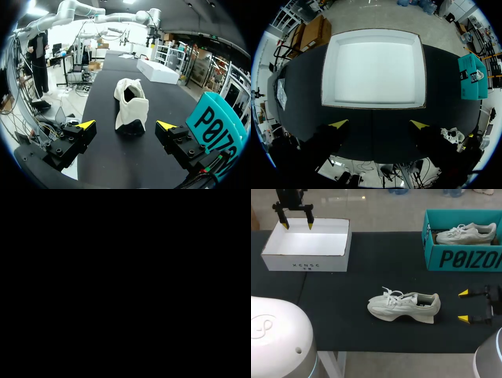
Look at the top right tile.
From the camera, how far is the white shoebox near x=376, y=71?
~34.8 centimetres
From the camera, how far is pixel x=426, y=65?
~34.7 centimetres
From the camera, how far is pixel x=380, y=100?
~35.0 centimetres
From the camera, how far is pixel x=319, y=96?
~35.7 centimetres
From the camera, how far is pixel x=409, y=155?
~36.0 centimetres
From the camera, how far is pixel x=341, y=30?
~110.9 centimetres
